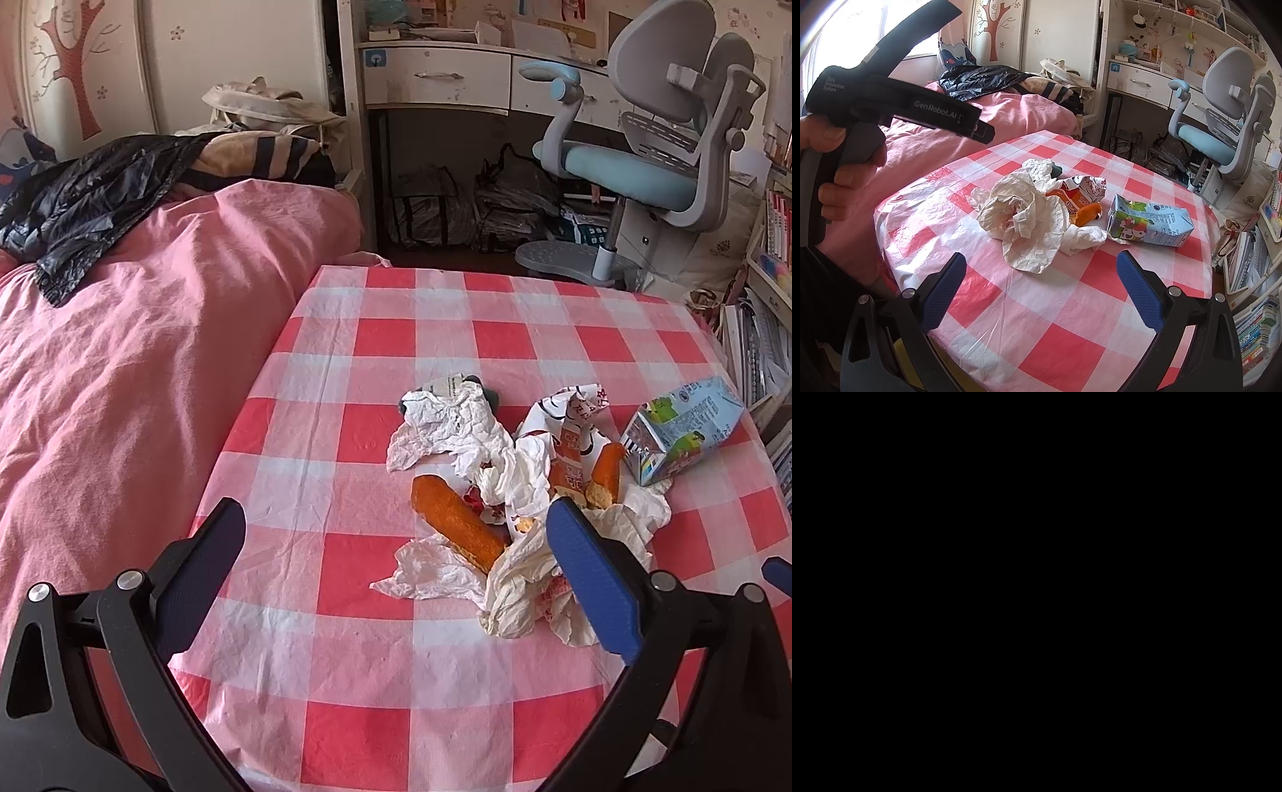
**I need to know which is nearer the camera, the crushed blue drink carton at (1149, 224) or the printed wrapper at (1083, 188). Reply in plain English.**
When the crushed blue drink carton at (1149, 224) and the printed wrapper at (1083, 188) are compared by distance to the camera, the closer is the crushed blue drink carton.

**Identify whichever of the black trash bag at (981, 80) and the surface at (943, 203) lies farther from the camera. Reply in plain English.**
Checking the black trash bag at (981, 80) against the surface at (943, 203), the farther from the camera turns out to be the black trash bag at (981, 80).

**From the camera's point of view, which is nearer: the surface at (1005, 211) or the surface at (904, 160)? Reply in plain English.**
Weighing the surface at (1005, 211) against the surface at (904, 160) for camera distance, the nearer is the surface at (1005, 211).

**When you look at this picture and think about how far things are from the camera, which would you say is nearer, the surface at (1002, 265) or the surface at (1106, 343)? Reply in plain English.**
Comparing the surface at (1002, 265) with the surface at (1106, 343), the nearer to the camera is the surface at (1106, 343).

